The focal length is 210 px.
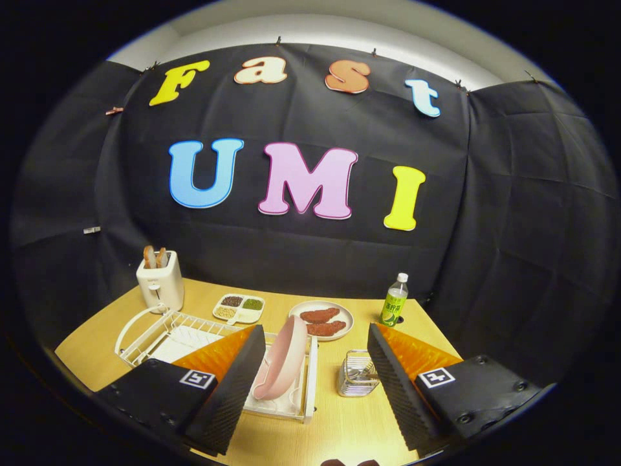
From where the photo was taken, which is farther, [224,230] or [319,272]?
[319,272]

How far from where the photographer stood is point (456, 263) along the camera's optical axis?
0.83 meters

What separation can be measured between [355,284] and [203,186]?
74.4 cm

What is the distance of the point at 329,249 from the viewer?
796 mm

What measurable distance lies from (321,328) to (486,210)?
88.2cm

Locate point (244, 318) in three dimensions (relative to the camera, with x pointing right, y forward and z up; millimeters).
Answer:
(-197, 552, -285)

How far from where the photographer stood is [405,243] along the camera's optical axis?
2.726ft

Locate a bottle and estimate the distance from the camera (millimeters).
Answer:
[394,301], 525 millimeters

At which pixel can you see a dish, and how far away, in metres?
[321, 320], 0.574 metres

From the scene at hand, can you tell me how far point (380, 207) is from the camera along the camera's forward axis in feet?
2.57

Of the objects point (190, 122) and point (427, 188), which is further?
point (427, 188)

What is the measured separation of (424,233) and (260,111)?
2.889ft

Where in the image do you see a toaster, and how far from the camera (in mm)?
(160,281), 465 mm

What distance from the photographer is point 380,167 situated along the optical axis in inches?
29.61

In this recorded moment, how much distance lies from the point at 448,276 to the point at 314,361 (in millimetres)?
851

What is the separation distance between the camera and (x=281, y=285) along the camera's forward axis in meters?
0.81

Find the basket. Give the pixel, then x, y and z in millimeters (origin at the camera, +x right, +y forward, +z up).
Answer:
[357,373], at (95, 342, -338)

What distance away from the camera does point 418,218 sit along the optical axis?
81.6cm

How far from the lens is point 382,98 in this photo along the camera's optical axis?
0.69 meters

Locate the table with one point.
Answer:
(341,427)

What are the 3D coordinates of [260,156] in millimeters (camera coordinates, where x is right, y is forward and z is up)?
(-180, 695, 313)

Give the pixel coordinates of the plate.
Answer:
(283, 356)

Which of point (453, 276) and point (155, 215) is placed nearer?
point (155, 215)
